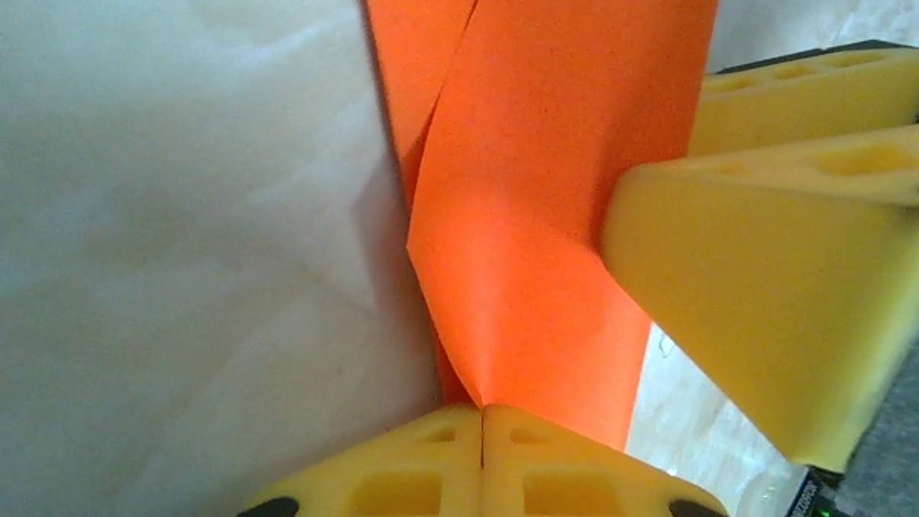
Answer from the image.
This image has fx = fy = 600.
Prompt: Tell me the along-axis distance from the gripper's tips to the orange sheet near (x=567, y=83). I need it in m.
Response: Around 0.015 metres

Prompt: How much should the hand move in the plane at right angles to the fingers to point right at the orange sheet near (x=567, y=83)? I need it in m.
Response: 0.012 metres right, then 0.052 metres up

